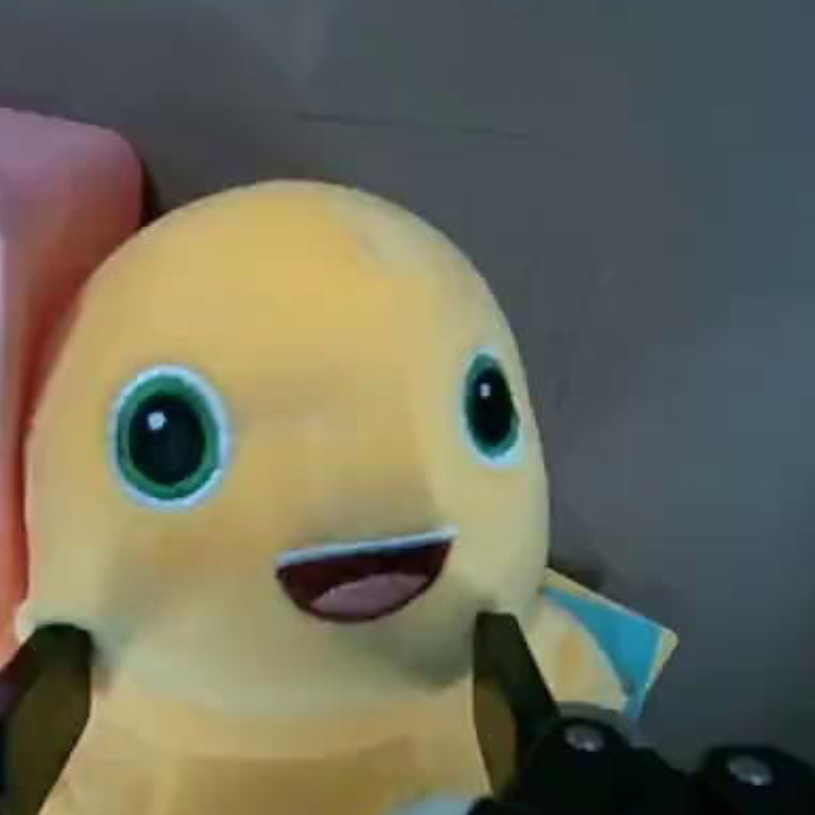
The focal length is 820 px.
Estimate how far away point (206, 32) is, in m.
0.206
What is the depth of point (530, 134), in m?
0.208
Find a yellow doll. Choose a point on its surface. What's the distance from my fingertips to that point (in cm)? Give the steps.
Where the fingertips would meet: pixel (284, 640), depth ≈ 15.6 cm
Yellow doll: pixel (288, 487), depth ≈ 13.1 cm
Forward = object depth − fingertip depth = 13.1 − 15.6 = -2.5 cm
Right of the fingertips ≈ 0.2 cm
Down from the fingertips ≈ -3.2 cm
Distance = √(forward² + right² + down²) = √((-2.5)² + 0.2² + (-3.2)²) = 4.1 cm
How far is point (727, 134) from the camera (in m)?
0.203
